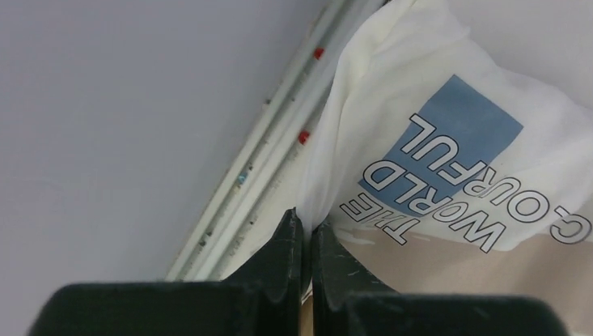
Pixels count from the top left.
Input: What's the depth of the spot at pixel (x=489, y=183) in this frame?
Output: The camera is 146 mm from the spot at pixel (x=489, y=183).
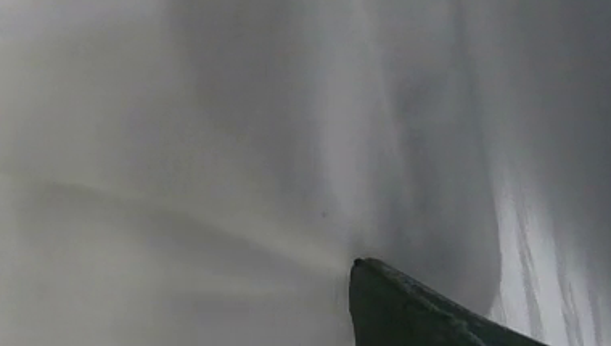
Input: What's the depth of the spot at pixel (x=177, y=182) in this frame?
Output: The camera is 158 mm from the spot at pixel (x=177, y=182).
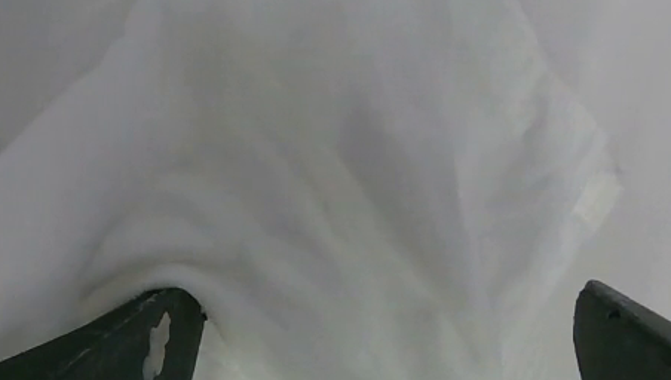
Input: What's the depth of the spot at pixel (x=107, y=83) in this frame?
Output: The camera is 148 mm from the spot at pixel (x=107, y=83).
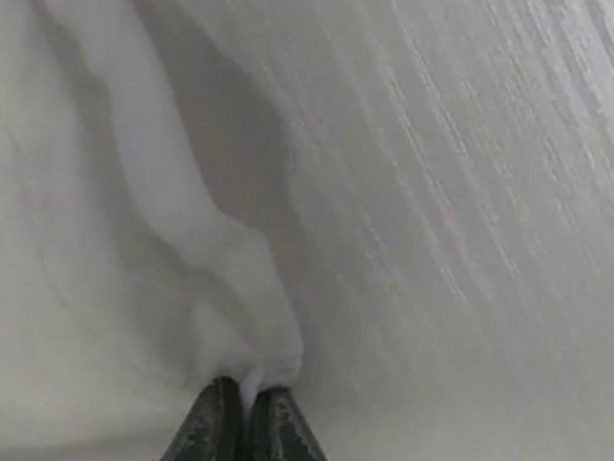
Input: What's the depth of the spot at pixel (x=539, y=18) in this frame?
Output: The camera is 130 mm from the spot at pixel (x=539, y=18).
